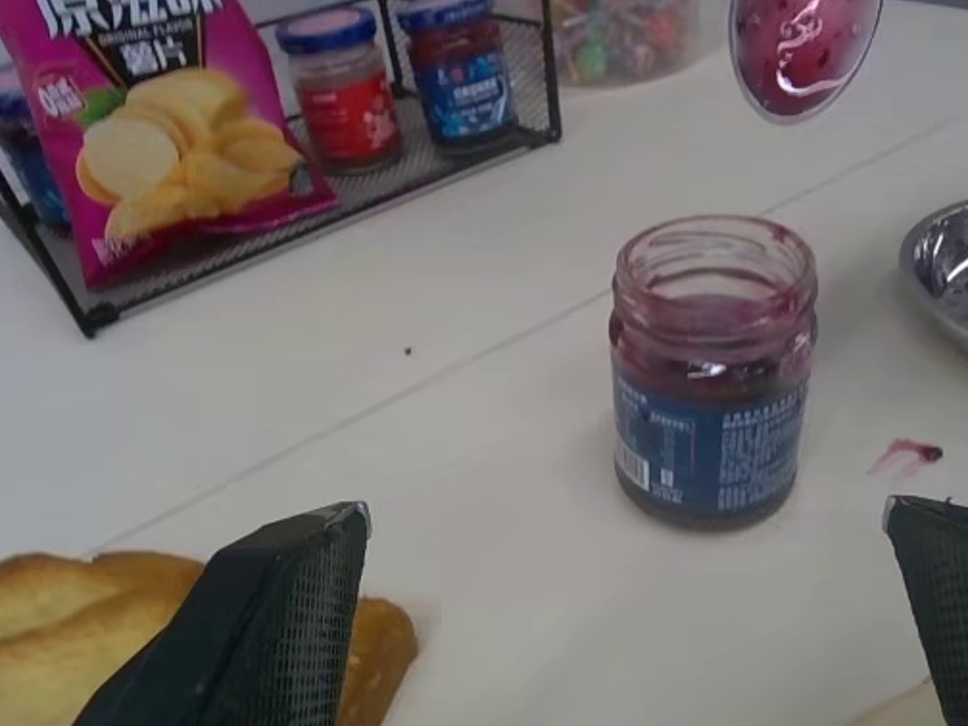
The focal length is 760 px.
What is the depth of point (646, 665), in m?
0.199
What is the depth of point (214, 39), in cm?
34.1
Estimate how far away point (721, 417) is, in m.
0.200
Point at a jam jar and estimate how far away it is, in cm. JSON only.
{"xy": [711, 365], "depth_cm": 19.2}
